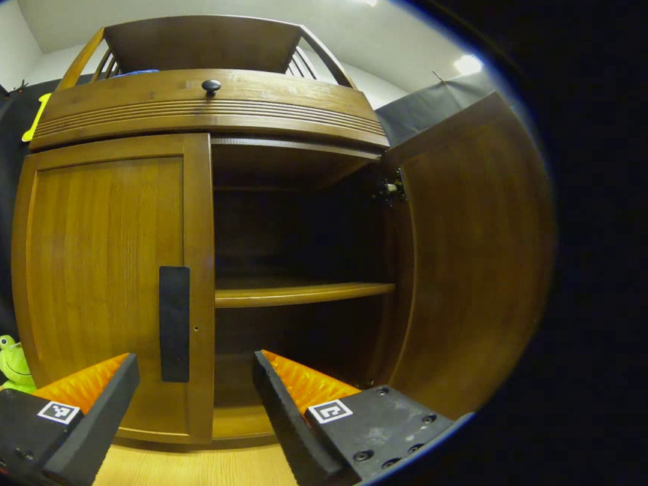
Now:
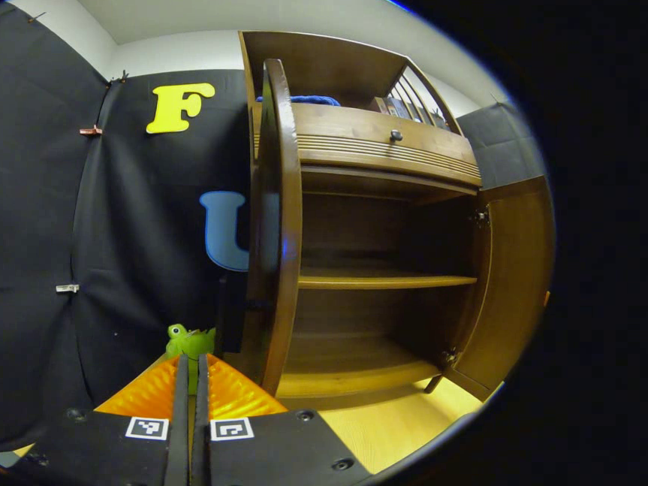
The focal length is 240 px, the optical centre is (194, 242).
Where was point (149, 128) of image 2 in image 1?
[24, 137]
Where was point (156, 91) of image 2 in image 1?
[41, 98]
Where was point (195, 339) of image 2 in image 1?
[18, 351]
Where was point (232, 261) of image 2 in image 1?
hidden
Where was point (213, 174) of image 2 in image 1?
hidden
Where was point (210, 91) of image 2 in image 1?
hidden
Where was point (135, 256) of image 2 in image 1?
[3, 268]
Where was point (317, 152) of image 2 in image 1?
[87, 130]
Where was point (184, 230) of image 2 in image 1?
hidden
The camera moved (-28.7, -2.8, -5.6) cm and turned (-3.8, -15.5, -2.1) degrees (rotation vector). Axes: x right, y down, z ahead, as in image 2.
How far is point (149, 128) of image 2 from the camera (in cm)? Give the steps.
Same point in image 1: (24, 137)
Lens distortion: too large to triangulate
Estimated depth ≈ 92.9 cm
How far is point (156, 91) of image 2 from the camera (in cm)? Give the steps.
Same point in image 1: (41, 98)
Lens distortion: too large to triangulate
Estimated depth ≈ 94.2 cm
